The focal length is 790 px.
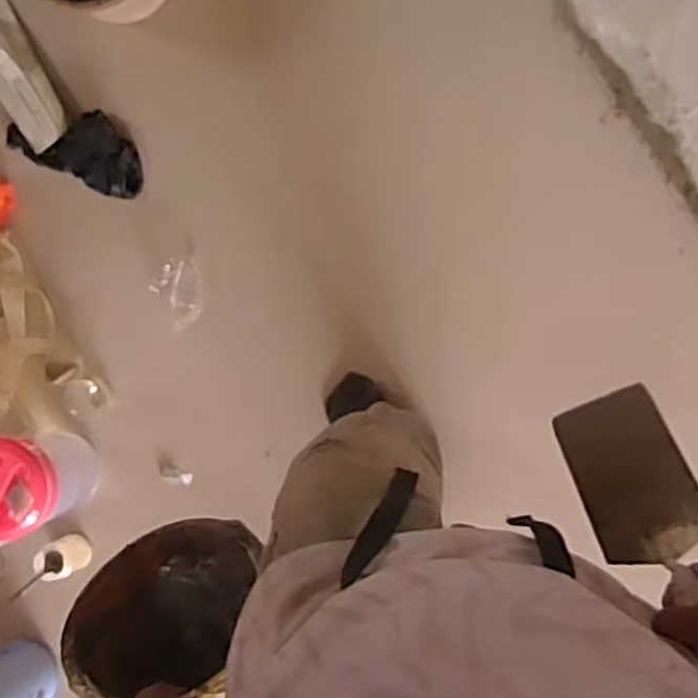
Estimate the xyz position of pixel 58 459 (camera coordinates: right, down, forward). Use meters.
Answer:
(-0.526, 0.201, 1.379)

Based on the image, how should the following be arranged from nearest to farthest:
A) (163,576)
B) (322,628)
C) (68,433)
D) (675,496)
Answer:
(322,628), (675,496), (163,576), (68,433)

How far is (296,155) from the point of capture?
56.09 inches

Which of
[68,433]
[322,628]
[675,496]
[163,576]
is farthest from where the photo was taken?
[68,433]

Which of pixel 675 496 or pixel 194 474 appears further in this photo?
pixel 194 474

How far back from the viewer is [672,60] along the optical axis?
1.174 metres

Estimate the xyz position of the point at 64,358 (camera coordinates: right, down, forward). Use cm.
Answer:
(-52.3, 1.8, 140.7)

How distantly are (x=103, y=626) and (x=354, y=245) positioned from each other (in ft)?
2.582

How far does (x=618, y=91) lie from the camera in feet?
4.427

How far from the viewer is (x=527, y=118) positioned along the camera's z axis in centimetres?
139.4

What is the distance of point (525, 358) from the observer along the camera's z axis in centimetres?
141.3

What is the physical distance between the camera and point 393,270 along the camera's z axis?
141.9 centimetres

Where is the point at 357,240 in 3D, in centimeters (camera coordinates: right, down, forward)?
(1.3, -19.1, 142.1)

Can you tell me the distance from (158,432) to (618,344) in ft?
2.665

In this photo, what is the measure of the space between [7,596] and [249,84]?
1.044m

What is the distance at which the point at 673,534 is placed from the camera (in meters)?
0.666

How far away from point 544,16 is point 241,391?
80.0 cm

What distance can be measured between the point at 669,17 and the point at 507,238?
1.329 feet

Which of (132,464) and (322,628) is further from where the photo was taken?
(132,464)

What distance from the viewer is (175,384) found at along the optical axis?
1.391 meters

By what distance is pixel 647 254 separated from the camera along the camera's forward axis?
1.371 metres

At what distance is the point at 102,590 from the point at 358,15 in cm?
106.4
